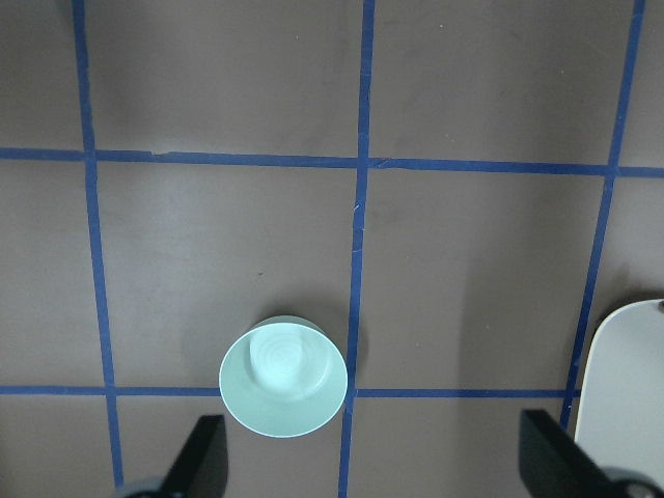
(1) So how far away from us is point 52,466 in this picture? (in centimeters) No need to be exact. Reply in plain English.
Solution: It's about 51cm away.
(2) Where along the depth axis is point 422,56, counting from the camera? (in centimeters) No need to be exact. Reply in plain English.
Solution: Point 422,56 sits about 42cm away.
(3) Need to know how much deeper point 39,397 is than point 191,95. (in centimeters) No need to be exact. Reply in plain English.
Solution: I'd say 7cm.
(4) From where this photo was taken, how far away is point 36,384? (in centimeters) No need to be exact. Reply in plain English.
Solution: I'd say 49cm.
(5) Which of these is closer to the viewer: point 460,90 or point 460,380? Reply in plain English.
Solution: Point 460,90, it seems.
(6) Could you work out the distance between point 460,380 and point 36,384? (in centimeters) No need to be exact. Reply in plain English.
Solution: Around 43cm.
